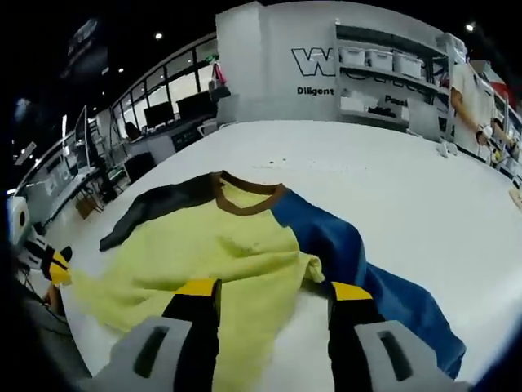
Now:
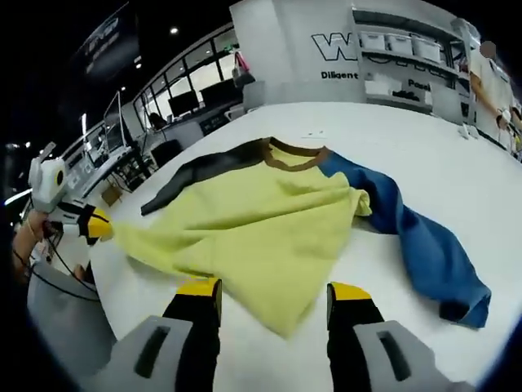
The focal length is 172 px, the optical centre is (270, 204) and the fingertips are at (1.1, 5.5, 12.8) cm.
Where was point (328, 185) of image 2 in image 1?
[271, 247]
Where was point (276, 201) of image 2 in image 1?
[222, 259]
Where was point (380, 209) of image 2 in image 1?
[337, 267]
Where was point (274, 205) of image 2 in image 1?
[219, 264]
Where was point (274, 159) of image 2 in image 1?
[225, 199]
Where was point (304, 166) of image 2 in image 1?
[256, 208]
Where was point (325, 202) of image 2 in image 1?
[269, 268]
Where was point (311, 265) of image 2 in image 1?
[251, 340]
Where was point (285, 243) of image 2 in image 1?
[228, 315]
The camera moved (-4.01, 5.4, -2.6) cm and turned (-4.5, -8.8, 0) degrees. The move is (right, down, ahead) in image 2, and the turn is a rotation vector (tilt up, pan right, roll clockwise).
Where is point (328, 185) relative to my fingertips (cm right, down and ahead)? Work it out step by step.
Match in image 1: (271, 247)
Lens distortion: small
Corrected for the turn = (271, 247) rotated by (4.5, 8.8, 0) degrees = (297, 233)
Disparity in y = 233 - 185 = 48 px
Pixels from centre = 233 - 204 = 29 px
Depth = (focal length * move down - pixels from centre * move ahead) / disparity = (172 * 5.4 - 29 * (-2.6)) / 48 = (928.8 - (-75.4)) / 48 = 1004.2 / 48 = 20.9 cm
Right of the camera: about 7.2 cm
Down from the camera: about -2.4 cm
Offset = (right, down, depth) - fingertips = (7.2, -2.4, 20.9) - (1.1, 5.5, 12.8) = (6.1, -7.9, 8.1) cm
Would the fingertips close on that exact spot? no
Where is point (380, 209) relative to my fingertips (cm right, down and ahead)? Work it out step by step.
Match in image 1: (337, 267)
Lens distortion: too large to triangulate
Depth: about 18.0 cm
Right of the camera: about 13.4 cm
Down from the camera: about 0.6 cm
Offset = (right, down, depth) - fingertips = (13.4, 0.6, 18.0) - (1.1, 5.5, 12.8) = (12.3, -4.9, 5.2) cm
Would the fingertips close on that exact spot? no
